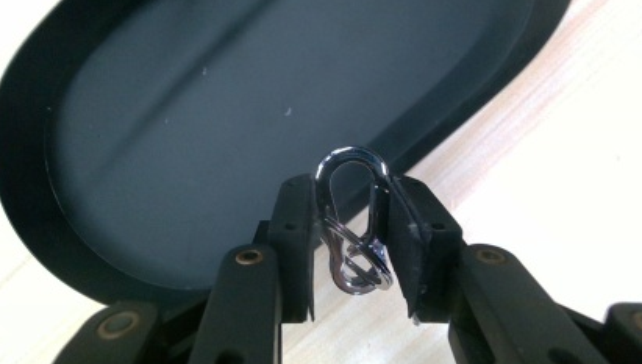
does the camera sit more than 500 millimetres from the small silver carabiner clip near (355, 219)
No
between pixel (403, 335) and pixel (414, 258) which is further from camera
pixel (403, 335)
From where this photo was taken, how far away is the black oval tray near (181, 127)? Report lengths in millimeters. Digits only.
180
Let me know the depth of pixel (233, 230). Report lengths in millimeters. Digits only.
188
